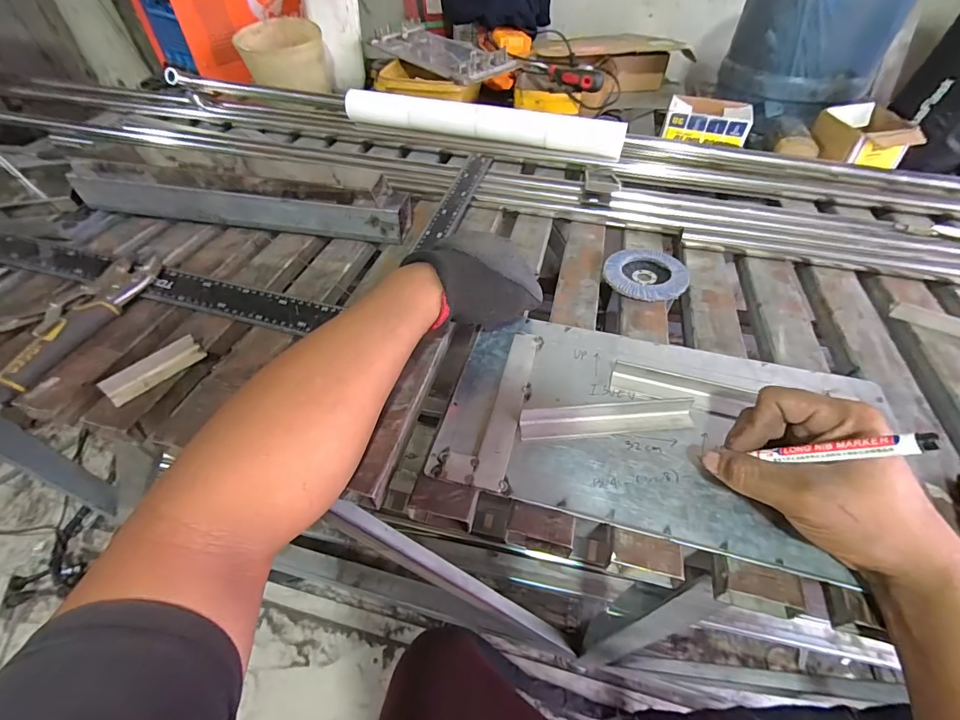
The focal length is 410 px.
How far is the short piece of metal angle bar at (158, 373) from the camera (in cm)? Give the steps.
Edges: (106, 397), (201, 345)
Physical span ≈ 10.3 cm
Apparent span = √((201 - 106)² + (397 - 345)²) = 108 px
Distance = focal length · physical span / apparent span = 410 · 10.3 / 108 = 39.1 cm
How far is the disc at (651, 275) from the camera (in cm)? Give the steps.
Edges: (602, 275), (689, 275)
Physical span ≈ 10.6 cm
Apparent span = 689 - 602 = 87 px
Distance = focal length · physical span / apparent span = 410 · 10.6 / 87 = 50.0 cm
